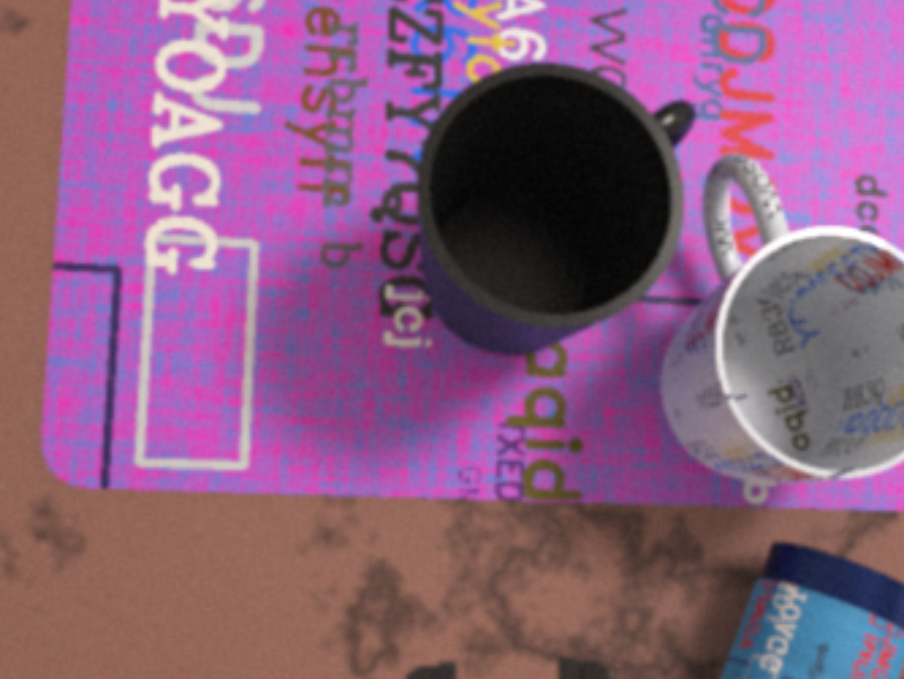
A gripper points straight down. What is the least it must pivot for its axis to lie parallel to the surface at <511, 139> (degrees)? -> roughly 5°
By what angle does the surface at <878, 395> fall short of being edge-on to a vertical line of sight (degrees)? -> roughly 4°
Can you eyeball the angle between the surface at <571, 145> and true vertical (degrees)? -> roughly 5°
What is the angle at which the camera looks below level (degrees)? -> roughly 78°
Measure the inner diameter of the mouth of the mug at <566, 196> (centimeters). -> roughly 8 centimeters
